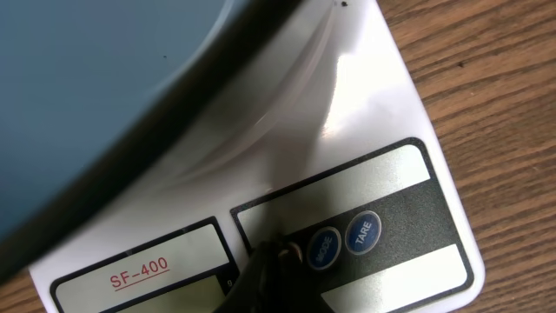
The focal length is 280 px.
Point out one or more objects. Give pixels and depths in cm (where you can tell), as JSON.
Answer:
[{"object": "TARE button", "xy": [364, 232], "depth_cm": 9.5}, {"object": "white scale", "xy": [373, 114], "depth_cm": 9.4}, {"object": "MODE button", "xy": [323, 248], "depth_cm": 9.7}, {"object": "bright blue bowl", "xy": [88, 87]}]

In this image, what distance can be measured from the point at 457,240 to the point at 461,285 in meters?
0.016

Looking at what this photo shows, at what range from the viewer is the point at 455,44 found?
112mm

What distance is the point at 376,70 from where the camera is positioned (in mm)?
94

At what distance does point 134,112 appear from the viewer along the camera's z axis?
0.110 metres

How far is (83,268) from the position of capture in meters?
0.102

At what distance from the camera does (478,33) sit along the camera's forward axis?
11.2 cm

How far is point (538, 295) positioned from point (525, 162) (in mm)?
51

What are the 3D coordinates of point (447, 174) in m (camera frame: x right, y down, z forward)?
(0.055, 0.006, 0.092)

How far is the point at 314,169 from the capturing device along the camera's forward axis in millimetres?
95

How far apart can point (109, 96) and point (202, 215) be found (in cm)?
6.1

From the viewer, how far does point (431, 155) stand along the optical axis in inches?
3.62

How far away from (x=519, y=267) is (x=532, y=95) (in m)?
0.067

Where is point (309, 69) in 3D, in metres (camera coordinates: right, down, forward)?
(0.010, -0.030, 0.096)

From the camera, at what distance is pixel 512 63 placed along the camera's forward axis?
110 millimetres
